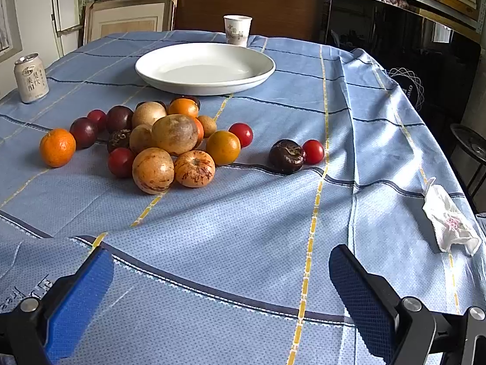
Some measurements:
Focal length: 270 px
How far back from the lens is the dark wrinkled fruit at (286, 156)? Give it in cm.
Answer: 28.2
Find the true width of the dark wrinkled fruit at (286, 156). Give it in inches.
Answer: 1.6
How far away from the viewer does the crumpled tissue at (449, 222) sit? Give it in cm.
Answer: 21.2
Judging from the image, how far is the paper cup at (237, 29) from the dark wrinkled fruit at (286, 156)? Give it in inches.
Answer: 19.0
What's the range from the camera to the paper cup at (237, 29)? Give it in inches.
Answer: 24.3
